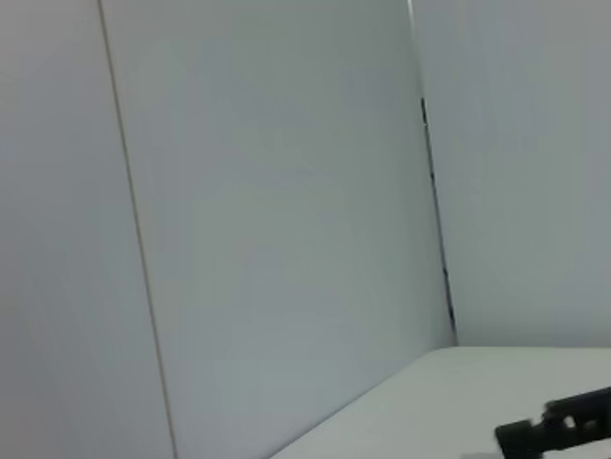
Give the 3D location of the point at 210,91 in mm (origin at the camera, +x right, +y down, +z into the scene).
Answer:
(-62, -90, 659)

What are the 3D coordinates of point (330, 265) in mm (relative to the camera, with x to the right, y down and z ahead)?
(19, 27, 771)

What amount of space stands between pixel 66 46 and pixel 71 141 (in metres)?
0.053

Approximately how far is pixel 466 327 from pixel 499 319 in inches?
1.36

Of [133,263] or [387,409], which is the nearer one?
[133,263]

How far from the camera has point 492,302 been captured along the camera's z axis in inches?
35.45

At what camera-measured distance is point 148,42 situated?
0.612 meters

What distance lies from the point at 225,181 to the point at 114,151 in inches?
4.08

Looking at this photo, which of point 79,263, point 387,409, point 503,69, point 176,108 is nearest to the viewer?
point 79,263

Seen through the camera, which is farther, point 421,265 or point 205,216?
point 421,265

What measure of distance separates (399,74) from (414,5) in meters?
0.065

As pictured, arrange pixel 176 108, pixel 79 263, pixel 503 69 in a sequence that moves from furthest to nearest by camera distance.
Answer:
pixel 503 69, pixel 176 108, pixel 79 263

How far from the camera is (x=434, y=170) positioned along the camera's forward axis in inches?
35.72

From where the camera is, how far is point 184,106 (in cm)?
63.8

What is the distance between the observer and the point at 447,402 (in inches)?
29.45

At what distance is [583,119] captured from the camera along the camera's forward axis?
81.8cm

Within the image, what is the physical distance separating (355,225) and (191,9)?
0.236 metres

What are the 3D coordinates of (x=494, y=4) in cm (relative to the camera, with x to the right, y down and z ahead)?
(15.1, -18.2, 84.3)

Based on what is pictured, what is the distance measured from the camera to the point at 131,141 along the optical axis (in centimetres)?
59.7

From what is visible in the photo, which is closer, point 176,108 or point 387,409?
point 176,108

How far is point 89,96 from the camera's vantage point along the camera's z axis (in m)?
0.568

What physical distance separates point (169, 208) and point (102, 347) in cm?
10.1

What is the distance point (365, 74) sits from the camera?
82.4cm
